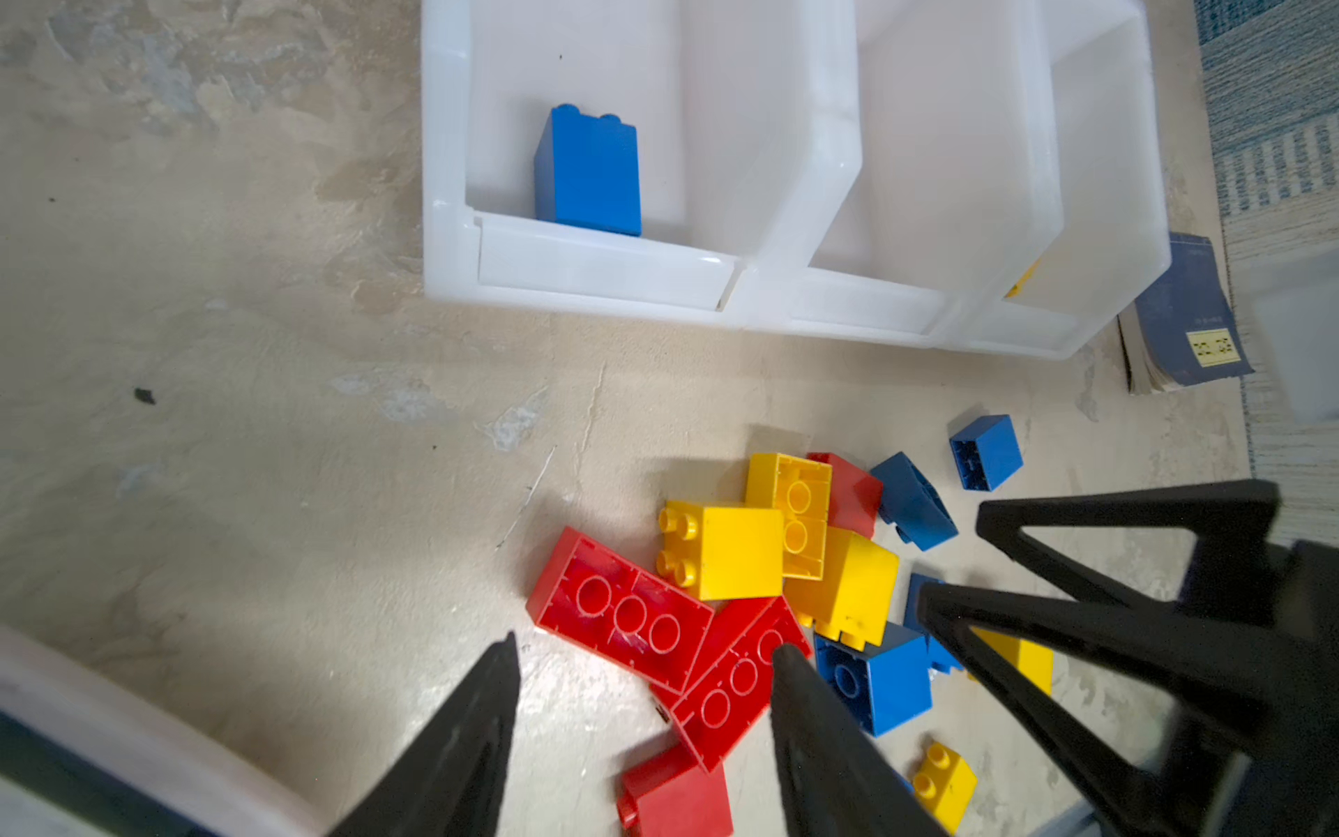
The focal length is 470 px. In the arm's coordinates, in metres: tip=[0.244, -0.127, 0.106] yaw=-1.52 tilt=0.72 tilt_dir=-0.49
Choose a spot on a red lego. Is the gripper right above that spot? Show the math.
Red lego: at (602, 602)
Where the gripper would land: (550, 591)
Gap right in the picture ~ 0.018 m
Gap up in the picture ~ -0.005 m
Picture right, in the arm's axes = (cos(yaw), sin(yaw)) = (cos(-1.52), sin(-1.52)) = (0.051, -0.999)
Picture up, in the arm's axes = (-sin(yaw), cos(yaw)) = (0.999, 0.051)
Move = gap right * picture right + gap up * picture up = 0.018 * (0.051, -0.999) + (-0.005) * (0.999, 0.051) = (-0.004, -0.018) m
New position = tip + move = (0.244, -0.127) + (-0.004, -0.018) = (0.240, -0.145) m
Distance to move = sqrt((-0.004)**2 + (-0.018)**2) = 0.018 m
Lined up (within 0.02 m)? 0.018 < 0.02, so yes
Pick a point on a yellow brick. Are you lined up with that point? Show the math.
Yellow brick: at (722, 542)
Where the gripper would land: (550, 591)
Gap right in the picture ~ 0.063 m
Gap up in the picture ~ 0.013 m
Picture right, in the arm's axes = (cos(yaw), sin(yaw)) = (cos(-1.52), sin(-1.52)) = (0.051, -0.999)
Picture up, in the arm's axes = (-sin(yaw), cos(yaw)) = (0.999, 0.051)
Move = gap right * picture right + gap up * picture up = 0.063 * (0.051, -0.999) + 0.013 * (0.999, 0.051) = (0.016, -0.062) m
New position = tip + move = (0.244, -0.127) + (0.016, -0.062) = (0.260, -0.189) m
Distance to move = sqrt(0.016**2 + (-0.062)**2) = 0.064 m
Lined up (within 0.02 m)? 0.064 >= 0.02, so no
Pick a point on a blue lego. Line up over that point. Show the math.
Blue lego: at (987, 455)
Where the gripper would land: (550, 591)
Gap right in the picture ~ 0.260 m
Gap up in the picture ~ 0.047 m
Picture right, in the arm's axes = (cos(yaw), sin(yaw)) = (cos(-1.52), sin(-1.52)) = (0.051, -0.999)
Picture up, in the arm's axes = (-sin(yaw), cos(yaw)) = (0.999, 0.051)
Move = gap right * picture right + gap up * picture up = 0.260 * (0.051, -0.999) + 0.047 * (0.999, 0.051) = (0.060, -0.257) m
New position = tip + move = (0.244, -0.127) + (0.060, -0.257) = (0.304, -0.384) m
Distance to move = sqrt(0.060**2 + (-0.257)**2) = 0.264 m
Lined up already (within 0.02 m)? 0.264 >= 0.02, so no
